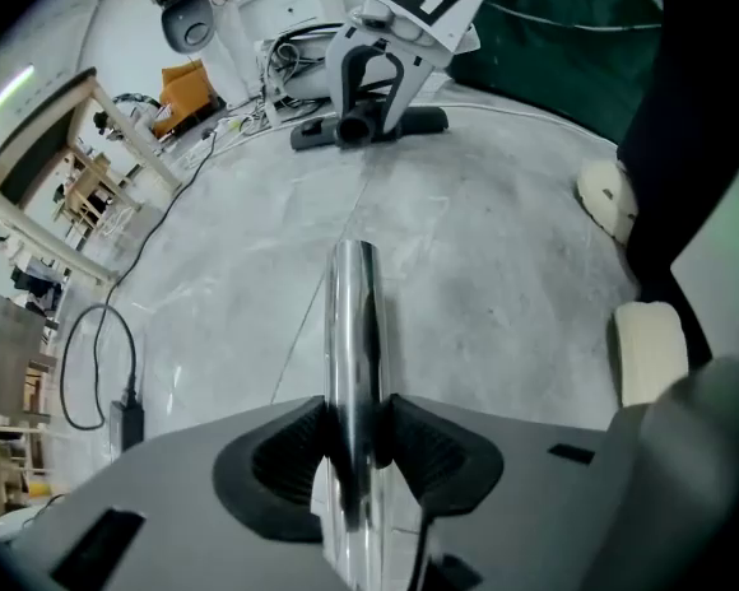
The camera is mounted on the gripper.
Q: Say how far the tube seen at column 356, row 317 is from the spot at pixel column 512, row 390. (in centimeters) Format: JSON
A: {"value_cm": 12.6}
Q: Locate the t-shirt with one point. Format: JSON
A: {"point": null}
